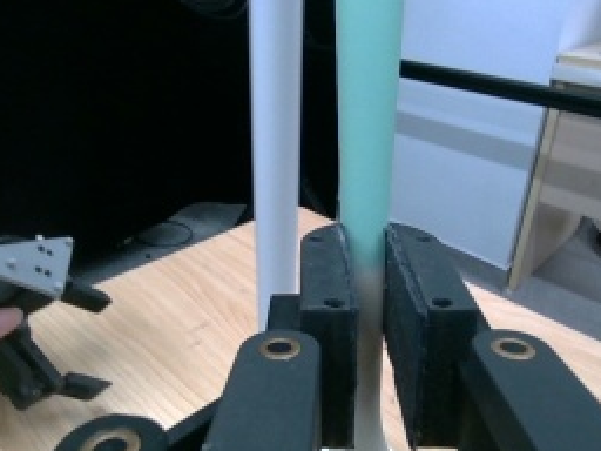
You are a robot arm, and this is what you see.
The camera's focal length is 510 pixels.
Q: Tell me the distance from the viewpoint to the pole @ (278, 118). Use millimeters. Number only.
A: 190
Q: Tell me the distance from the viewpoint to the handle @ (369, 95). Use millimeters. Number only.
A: 84
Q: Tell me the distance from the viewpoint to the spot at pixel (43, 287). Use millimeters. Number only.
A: 375
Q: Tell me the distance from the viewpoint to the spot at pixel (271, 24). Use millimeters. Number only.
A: 166
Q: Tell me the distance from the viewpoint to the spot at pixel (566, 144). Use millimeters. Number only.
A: 1401
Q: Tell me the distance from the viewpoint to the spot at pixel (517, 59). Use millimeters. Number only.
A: 1380
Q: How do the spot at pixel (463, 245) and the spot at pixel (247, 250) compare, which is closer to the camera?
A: spot at pixel (247, 250)
